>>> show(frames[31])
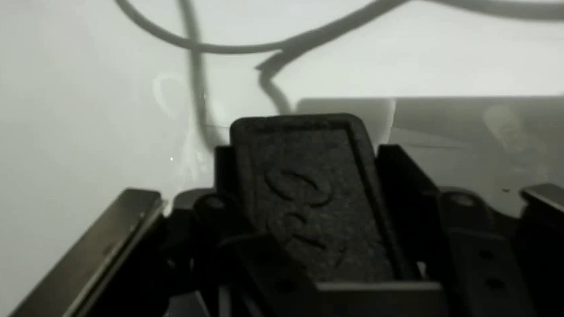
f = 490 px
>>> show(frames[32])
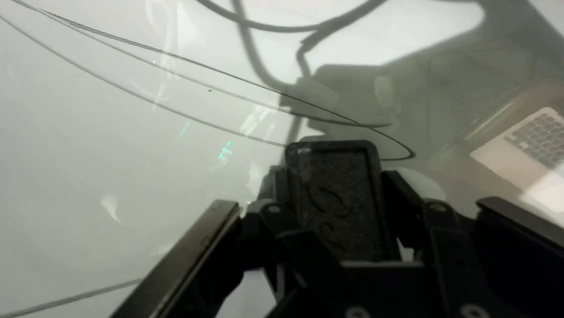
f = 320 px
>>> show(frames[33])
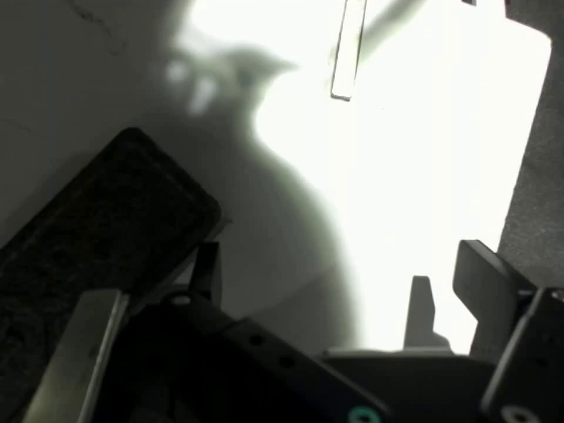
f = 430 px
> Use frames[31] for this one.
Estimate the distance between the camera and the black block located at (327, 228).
Approx. 0.147 meters
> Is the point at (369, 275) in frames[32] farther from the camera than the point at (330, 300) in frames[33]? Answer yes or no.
No
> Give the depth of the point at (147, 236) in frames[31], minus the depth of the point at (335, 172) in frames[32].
-0.051 meters
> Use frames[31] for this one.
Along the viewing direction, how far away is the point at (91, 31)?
Approx. 0.318 meters
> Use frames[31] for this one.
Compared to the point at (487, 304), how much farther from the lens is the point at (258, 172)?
Approx. 0.070 meters
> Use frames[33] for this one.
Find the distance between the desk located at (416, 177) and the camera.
Approx. 0.190 meters
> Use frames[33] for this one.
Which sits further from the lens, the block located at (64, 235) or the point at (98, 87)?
The point at (98, 87)
